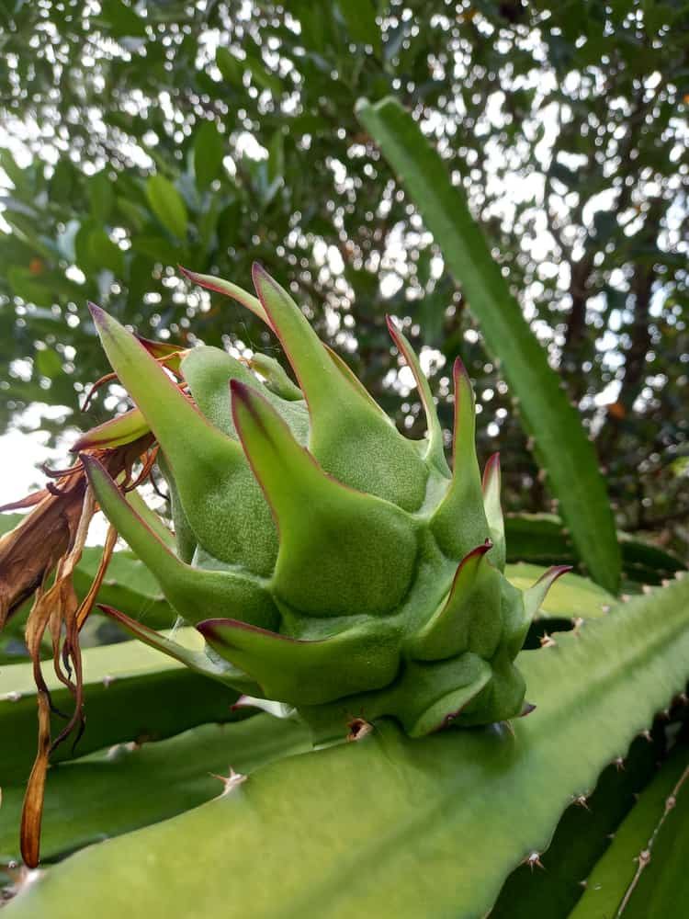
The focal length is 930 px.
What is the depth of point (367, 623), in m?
0.214
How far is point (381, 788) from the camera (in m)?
0.211
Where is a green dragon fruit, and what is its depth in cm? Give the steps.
Position in the image: (321, 535)
Endpoints: (96, 307), (501, 719)
Size in the image = sqrt((501 - 96)^2 + (719 - 307)^2) = 578 px
Physical size: about 13.3 cm
Depth = focal length * physical size / size in the image = 930 * 13.3 / 578 = 21.4 cm
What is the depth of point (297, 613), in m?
0.215
